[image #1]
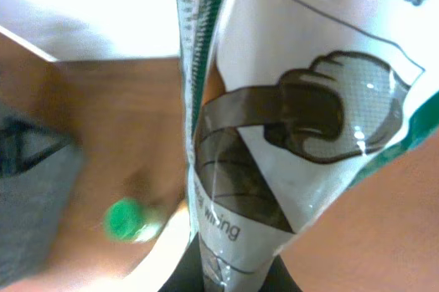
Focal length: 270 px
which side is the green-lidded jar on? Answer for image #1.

Left

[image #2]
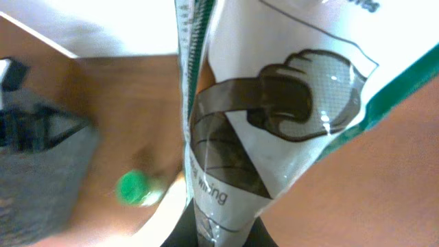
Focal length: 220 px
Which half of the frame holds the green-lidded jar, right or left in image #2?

Left

